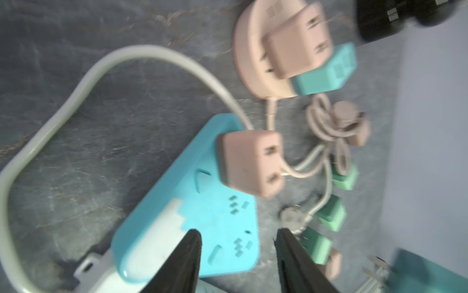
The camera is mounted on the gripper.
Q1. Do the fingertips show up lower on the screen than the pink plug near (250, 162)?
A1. Yes.

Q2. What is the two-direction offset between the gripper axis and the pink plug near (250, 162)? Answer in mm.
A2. Go 9 mm right and 29 mm up.

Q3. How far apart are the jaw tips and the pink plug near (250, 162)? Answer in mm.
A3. The gap is 42 mm.

